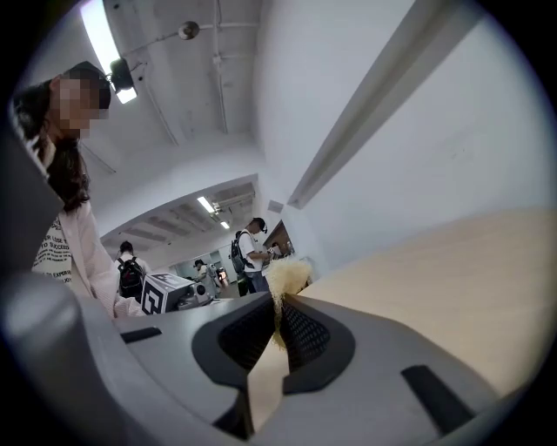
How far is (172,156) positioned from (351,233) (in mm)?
2668

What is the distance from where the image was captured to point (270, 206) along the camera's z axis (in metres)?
1.932

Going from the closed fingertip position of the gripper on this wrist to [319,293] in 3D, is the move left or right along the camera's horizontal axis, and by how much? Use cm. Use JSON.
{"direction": "right", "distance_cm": 16.3}

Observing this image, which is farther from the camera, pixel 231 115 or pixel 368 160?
pixel 231 115

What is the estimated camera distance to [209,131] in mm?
1870

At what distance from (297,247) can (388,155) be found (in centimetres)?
144.9

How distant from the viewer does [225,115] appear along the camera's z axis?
1.566m

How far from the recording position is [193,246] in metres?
5.065

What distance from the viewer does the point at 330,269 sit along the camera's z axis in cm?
149.8

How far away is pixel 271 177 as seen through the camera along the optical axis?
6.006 ft

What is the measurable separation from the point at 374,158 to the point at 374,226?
1.351 ft

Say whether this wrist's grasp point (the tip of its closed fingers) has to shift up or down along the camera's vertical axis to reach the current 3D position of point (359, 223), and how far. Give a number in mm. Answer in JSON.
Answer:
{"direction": "up", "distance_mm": 63}

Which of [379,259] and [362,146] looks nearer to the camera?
[379,259]

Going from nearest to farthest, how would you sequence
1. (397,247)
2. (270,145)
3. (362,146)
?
(397,247)
(362,146)
(270,145)

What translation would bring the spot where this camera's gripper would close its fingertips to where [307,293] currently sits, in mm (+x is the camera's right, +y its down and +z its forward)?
(124, 241, 410)

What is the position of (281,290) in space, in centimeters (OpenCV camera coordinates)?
(0.1, 5.2, 9.8)

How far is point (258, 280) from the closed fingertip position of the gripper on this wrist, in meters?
1.712

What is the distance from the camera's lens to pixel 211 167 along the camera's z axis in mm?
1728

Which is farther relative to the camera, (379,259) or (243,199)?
(243,199)

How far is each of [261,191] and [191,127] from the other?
5.371 feet

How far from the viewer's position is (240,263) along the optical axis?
5.745 feet

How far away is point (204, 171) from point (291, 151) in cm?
135.0

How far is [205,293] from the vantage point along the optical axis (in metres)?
0.197

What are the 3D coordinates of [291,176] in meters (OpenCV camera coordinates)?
(0.113, -0.495, 1.297)

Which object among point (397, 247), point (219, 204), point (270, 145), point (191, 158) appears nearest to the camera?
point (397, 247)

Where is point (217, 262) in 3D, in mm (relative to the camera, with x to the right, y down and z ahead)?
(-2590, 1561, 5013)

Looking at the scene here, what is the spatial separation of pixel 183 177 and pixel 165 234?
15.213 ft
